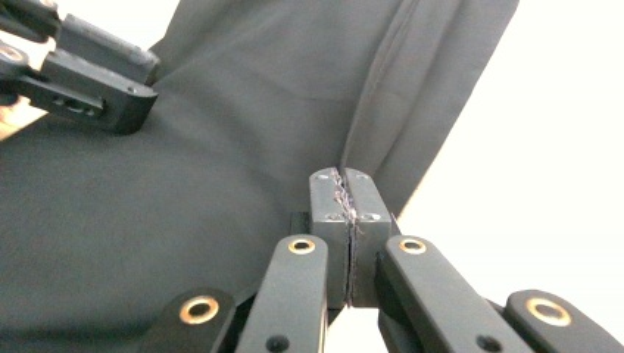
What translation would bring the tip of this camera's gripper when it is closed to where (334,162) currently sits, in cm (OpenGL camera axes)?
(0.3, 1.3, -5.0)

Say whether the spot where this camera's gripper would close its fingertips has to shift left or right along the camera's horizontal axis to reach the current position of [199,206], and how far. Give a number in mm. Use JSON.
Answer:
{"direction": "left", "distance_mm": 57}

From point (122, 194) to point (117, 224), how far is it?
0.015 m

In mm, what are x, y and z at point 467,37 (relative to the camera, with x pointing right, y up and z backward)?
(92, 82, -188)

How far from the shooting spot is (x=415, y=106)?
17.2 centimetres

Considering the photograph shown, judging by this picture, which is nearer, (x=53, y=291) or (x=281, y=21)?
(x=53, y=291)

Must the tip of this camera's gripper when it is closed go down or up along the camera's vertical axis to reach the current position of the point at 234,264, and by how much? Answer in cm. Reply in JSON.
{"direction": "down", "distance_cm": 2.8}

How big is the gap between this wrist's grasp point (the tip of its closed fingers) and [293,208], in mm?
38

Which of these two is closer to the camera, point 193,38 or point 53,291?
point 53,291

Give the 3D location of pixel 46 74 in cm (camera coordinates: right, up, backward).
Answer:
(-9.7, 3.7, -11.6)

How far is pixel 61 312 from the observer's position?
108 mm

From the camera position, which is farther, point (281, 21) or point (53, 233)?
point (281, 21)

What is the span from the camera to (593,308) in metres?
0.127

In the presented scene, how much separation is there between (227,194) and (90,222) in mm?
56

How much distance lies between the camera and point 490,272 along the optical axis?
0.132 metres

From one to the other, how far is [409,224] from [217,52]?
14.1cm

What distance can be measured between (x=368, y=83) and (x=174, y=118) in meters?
0.104

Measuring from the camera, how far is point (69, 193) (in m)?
0.138

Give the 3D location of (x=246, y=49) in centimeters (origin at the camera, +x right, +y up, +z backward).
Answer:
(-3.7, 7.3, -18.3)

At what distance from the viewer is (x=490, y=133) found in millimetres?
170

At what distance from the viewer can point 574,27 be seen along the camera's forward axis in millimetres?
222

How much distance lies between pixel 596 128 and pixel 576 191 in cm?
4.9

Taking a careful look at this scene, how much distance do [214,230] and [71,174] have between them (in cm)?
7.4

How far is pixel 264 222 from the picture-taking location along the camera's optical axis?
0.139 meters

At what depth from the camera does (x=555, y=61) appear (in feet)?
0.663
